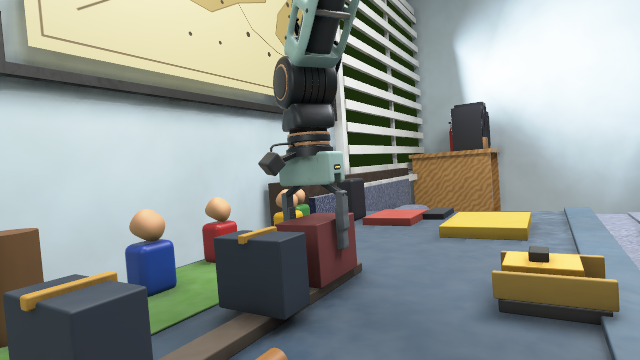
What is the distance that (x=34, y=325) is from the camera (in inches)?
9.52

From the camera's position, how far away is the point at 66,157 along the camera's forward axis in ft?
3.204

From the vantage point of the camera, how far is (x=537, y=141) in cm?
309.3

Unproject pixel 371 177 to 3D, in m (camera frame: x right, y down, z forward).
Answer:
(0.323, -0.016, 2.304)

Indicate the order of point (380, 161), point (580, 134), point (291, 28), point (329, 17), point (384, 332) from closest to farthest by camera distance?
point (384, 332)
point (329, 17)
point (291, 28)
point (380, 161)
point (580, 134)

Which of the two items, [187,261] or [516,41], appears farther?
[516,41]

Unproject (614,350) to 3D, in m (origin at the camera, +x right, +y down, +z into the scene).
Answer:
(0.236, 0.137, 0.295)

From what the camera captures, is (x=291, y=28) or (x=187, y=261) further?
(x=187, y=261)

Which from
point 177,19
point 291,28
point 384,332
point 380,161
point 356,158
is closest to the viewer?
point 384,332

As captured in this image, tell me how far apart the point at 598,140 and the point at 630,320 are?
319.4 cm

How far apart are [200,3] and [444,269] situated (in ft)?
4.055

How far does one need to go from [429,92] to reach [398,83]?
0.640 metres

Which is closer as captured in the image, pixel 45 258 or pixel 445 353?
pixel 445 353

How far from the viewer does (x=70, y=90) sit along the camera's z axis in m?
0.992

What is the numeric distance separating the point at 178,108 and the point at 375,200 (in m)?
1.311

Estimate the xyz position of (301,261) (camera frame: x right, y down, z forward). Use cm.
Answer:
(-2.1, 9.3, 41.8)

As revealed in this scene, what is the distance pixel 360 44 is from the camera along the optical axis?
2.423 metres

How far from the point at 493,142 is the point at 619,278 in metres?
3.083

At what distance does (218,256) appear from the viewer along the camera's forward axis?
43.5 centimetres

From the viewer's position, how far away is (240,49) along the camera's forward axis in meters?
1.480

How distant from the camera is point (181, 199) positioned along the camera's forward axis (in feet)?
4.192

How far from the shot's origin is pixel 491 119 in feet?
10.708

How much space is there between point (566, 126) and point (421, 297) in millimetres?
3187
